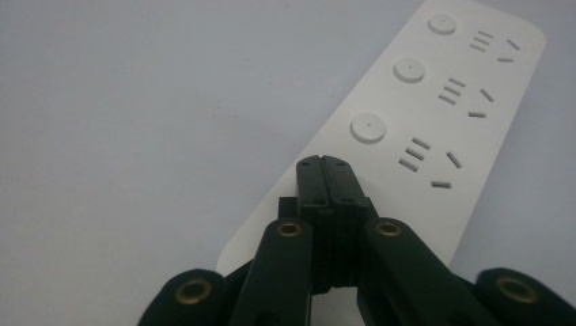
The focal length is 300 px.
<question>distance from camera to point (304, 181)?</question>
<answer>3.4 in.</answer>
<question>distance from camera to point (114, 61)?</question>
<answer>7.5 in.</answer>
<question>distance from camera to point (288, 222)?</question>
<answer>2.9 in.</answer>
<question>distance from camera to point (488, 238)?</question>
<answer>5.4 in.</answer>
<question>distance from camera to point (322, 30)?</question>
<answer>8.3 in.</answer>
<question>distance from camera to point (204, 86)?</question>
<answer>7.1 in.</answer>
